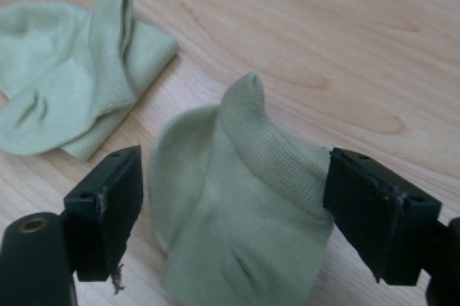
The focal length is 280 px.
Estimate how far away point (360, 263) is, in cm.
11.7
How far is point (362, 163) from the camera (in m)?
0.079
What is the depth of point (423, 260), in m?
0.064
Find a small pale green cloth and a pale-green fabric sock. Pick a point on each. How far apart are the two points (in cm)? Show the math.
Small pale green cloth: at (78, 60), depth ≈ 14.3 cm
Pale-green fabric sock: at (243, 223), depth ≈ 9.7 cm
Offset in the image plane ≈ 10.8 cm
Depth offset = 14.3 − 9.7 = 4.6 cm
Total distance = √(offset in the image plane² + depth offset²) = √(10.8² + 4.6²) = 11.7 cm
